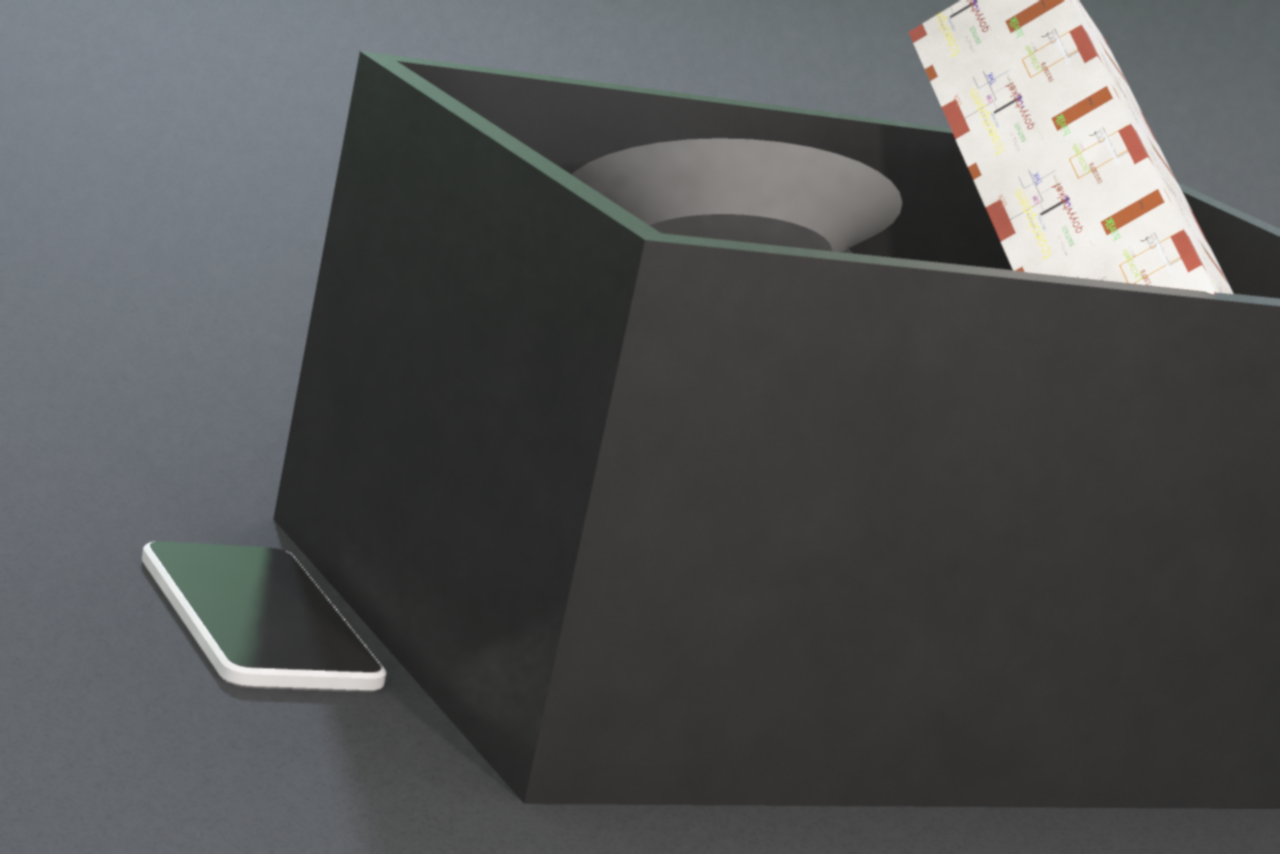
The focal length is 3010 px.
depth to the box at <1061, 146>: 4.2 ft.
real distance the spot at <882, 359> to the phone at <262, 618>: 0.9 ft.
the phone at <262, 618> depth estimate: 4.0 ft.
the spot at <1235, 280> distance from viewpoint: 4.5 ft.
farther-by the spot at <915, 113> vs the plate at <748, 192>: 5.6 ft.
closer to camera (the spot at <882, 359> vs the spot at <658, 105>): The spot at <882, 359>.
